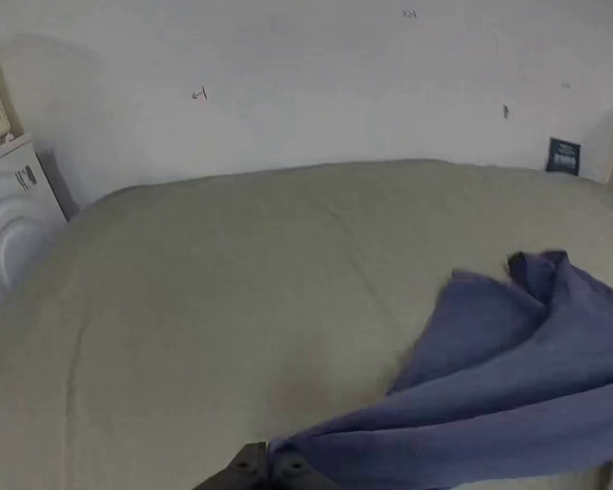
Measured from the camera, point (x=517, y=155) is 0.960 m away.
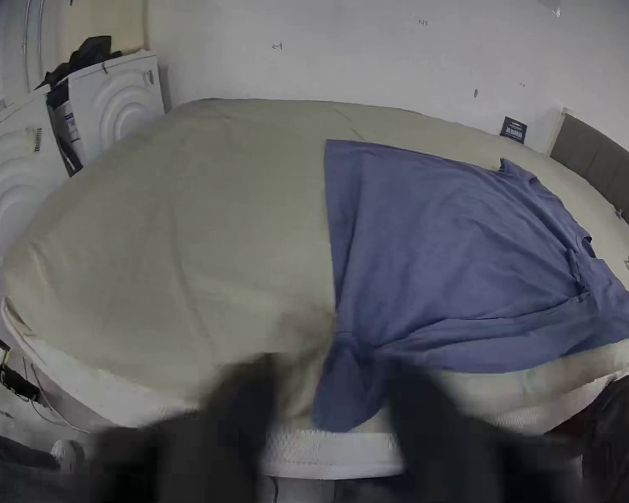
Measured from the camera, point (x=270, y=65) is 0.904 m away.
